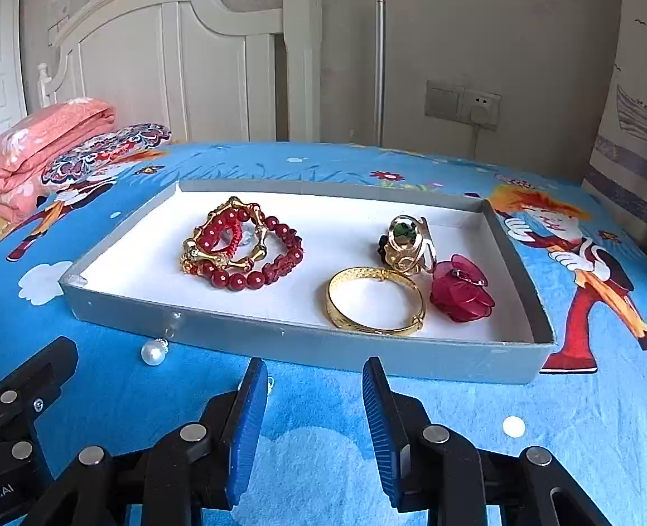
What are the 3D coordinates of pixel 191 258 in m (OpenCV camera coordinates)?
(-0.093, -0.004, 0.230)

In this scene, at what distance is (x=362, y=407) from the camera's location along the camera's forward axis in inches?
5.93

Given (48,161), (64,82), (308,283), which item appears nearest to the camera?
(308,283)

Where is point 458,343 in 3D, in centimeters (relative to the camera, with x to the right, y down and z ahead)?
(6.0, 3.5, 14.2)

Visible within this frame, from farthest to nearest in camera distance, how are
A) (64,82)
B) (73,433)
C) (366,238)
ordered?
1. (64,82)
2. (366,238)
3. (73,433)

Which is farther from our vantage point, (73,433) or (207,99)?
(207,99)

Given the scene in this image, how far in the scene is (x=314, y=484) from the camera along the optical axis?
118 millimetres

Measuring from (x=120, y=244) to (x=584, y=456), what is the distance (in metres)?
0.334

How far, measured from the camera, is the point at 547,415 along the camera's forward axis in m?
0.138

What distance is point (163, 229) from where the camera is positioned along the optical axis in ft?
0.912

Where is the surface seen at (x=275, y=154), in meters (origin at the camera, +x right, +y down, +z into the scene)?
(-0.067, -0.154, 0.468)

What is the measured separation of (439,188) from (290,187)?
18.5 centimetres

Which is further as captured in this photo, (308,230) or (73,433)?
(308,230)

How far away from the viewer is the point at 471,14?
573 mm

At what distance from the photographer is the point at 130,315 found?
0.173 metres

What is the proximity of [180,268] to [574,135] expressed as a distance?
33.14 inches

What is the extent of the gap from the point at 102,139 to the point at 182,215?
72.1 cm

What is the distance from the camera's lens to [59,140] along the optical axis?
2.796 feet

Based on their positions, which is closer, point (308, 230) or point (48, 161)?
point (308, 230)

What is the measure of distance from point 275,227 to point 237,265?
0.053 meters

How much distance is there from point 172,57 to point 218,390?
107.3cm

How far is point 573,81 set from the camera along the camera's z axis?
54.5cm

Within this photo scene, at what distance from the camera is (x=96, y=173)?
0.443 meters
